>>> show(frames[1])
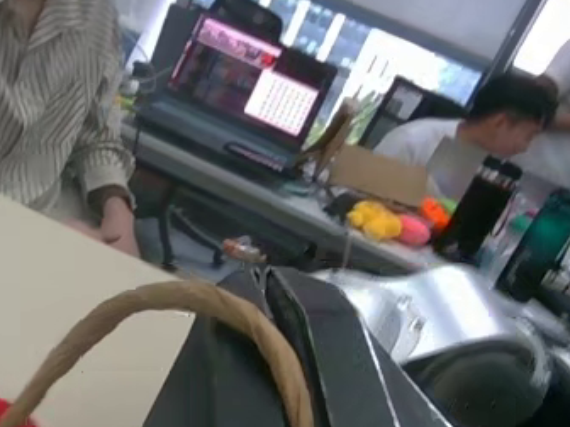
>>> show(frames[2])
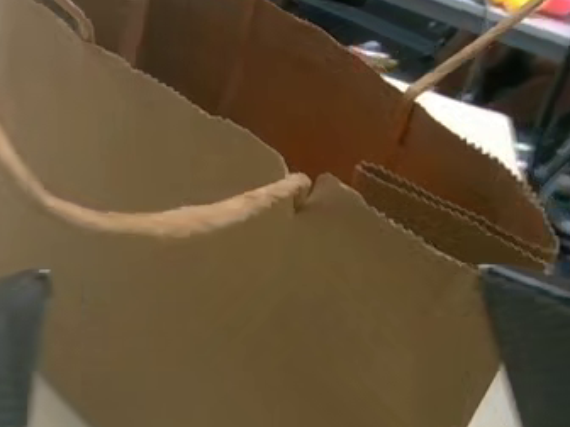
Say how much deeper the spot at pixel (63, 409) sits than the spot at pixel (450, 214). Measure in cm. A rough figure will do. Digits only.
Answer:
7
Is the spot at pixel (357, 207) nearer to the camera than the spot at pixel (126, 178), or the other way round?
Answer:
spot at pixel (357, 207)
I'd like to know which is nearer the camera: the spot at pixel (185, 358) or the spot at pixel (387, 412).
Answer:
spot at pixel (387, 412)
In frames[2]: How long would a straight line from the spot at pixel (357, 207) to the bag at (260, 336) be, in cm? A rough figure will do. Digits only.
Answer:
5
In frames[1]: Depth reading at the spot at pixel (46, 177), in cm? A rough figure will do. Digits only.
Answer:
99
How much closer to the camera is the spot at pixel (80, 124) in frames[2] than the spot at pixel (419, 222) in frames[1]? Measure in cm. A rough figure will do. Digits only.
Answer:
105
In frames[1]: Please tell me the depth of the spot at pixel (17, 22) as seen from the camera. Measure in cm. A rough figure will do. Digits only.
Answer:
87
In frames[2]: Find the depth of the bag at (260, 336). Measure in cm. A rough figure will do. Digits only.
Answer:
20
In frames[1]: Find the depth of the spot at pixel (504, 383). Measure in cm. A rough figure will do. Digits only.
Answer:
32
